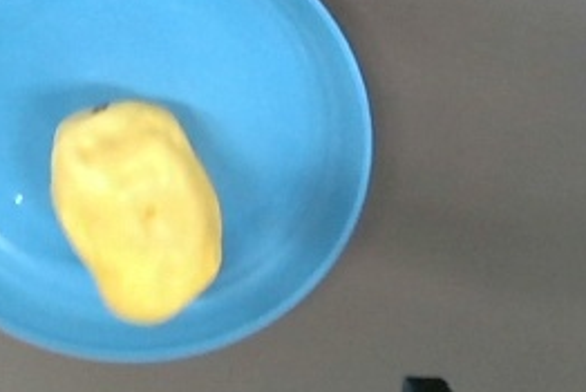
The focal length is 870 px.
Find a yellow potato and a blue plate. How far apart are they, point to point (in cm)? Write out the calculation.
Yellow potato: at (133, 198), depth ≈ 32.1 cm
Blue plate: at (74, 10), depth ≈ 34.1 cm
Difference in the image plane ≈ 7.5 cm
Depth difference = 34.1 - 32.1 = 2.0 cm
Total distance = √(difference in the image plane² + depth difference²) = √(7.5² + 2.0²) = 7.8 cm
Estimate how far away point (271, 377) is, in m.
0.407
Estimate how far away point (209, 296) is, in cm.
37.7
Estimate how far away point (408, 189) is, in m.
0.372
